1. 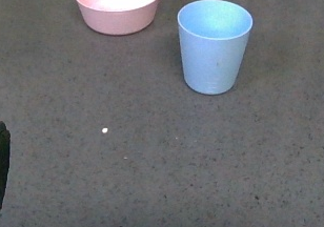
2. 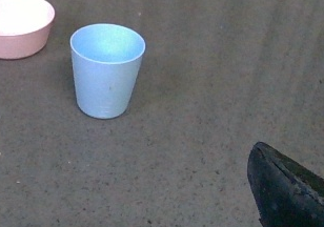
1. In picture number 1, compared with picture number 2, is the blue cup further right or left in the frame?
right
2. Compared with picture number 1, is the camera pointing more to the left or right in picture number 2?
right
